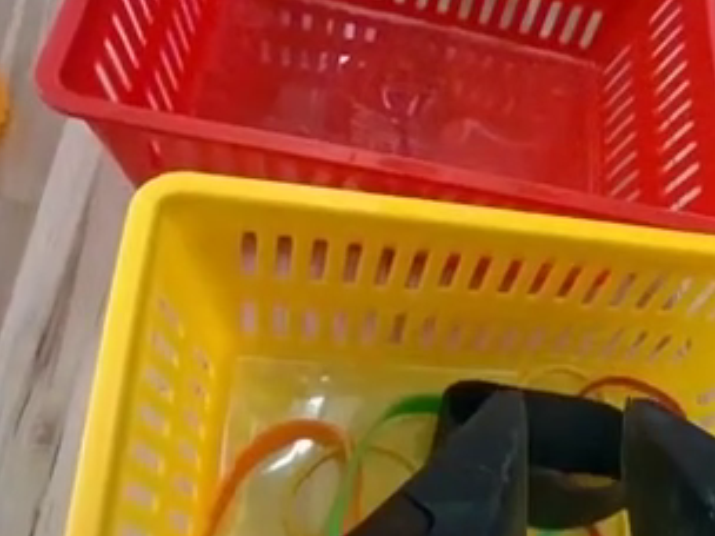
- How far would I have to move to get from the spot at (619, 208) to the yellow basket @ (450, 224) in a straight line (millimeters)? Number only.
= 40
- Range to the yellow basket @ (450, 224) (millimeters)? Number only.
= 155
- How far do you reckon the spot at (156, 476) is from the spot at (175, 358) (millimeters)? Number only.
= 23
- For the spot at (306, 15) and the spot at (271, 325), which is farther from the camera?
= spot at (306, 15)
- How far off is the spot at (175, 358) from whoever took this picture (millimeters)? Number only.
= 157
